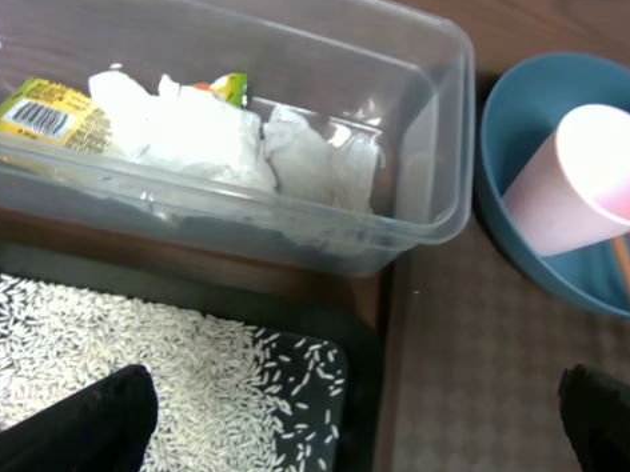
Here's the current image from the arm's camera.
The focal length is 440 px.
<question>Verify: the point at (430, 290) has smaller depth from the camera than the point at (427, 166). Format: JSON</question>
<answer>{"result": false}</answer>
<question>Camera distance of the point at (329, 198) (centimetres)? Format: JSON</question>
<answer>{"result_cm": 25.1}</answer>
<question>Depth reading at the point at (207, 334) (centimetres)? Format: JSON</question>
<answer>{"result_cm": 24.2}</answer>
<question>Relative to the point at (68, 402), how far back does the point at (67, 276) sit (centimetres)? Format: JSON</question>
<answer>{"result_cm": 15.5}</answer>
